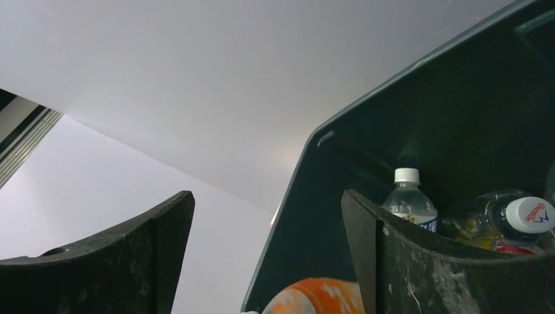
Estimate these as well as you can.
Where does the white cap located at 407,174 sit laterally compared with the fingertips?
[A] 17.6cm to the right
[B] 17.6cm to the left
[A]
How big is the gap between the gripper tips and the bin located at 455,120?
[A] 42.7cm
[B] 124.2cm
[C] 25.0cm
[D] 72.8cm
[C]
The bottle located at 407,203, left or right of the fingertips, and how much?
[A] 16.9cm to the left
[B] 16.9cm to the right
[B]
How far from the camera would you say the bottle located at 407,203 is?
[A] 35.6cm
[B] 70.4cm
[C] 50.0cm
[D] 99.0cm
[A]
Distance from the jaw tips to the white cap located at 407,174 along the approach axis?
[A] 26.9cm
[B] 13.8cm
[B]
